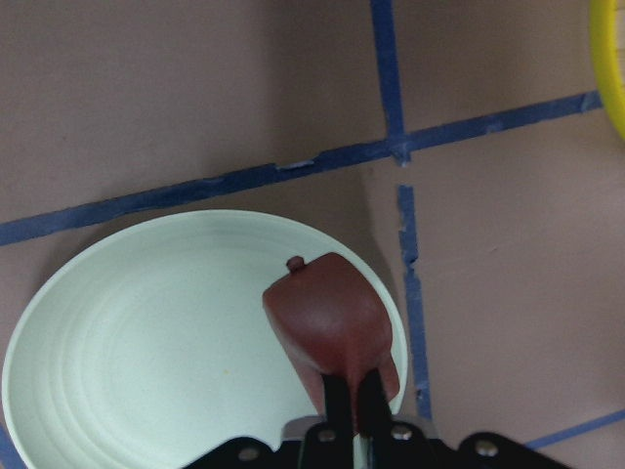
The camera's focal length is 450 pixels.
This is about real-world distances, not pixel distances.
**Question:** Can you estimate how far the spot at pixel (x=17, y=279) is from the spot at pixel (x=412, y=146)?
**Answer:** around 20.4 centimeters

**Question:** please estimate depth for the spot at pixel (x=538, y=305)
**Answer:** around 28.5 centimeters

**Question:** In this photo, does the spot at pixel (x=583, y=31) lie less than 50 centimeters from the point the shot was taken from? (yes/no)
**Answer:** yes

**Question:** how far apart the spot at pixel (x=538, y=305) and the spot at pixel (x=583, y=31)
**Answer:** around 15.8 centimeters

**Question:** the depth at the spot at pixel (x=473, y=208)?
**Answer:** around 25.1 centimeters

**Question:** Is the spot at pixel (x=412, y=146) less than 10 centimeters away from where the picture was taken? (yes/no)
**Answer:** no

